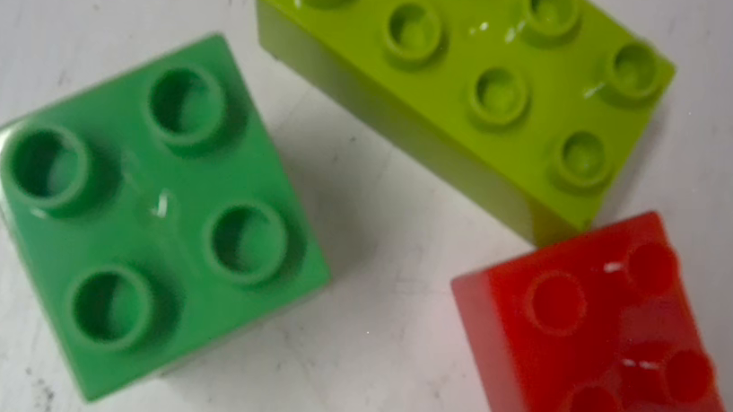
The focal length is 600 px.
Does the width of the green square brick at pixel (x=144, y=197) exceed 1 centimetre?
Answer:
Yep
